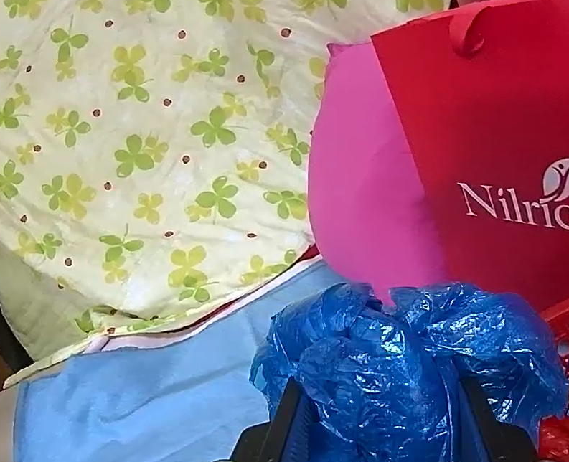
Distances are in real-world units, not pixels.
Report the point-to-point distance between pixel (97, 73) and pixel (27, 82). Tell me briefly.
Pixel (97, 73) and pixel (27, 82) are 20.0 cm apart.
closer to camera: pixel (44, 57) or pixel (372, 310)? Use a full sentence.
Weighing pixel (44, 57) against pixel (372, 310) for camera distance, the nearer is pixel (372, 310).
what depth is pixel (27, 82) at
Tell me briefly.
Pixel (27, 82) is at a depth of 92.9 cm.
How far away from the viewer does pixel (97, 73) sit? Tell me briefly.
Pixel (97, 73) is at a depth of 94.9 cm.
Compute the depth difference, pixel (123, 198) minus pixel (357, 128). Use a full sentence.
Pixel (123, 198) is farther from the camera than pixel (357, 128) by 46.3 cm.
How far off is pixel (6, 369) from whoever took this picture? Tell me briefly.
Along the camera's viewing axis, pixel (6, 369) is 92.6 cm out.
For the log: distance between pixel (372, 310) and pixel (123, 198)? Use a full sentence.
The direct distance between pixel (372, 310) and pixel (123, 198) works out to 97.0 cm.
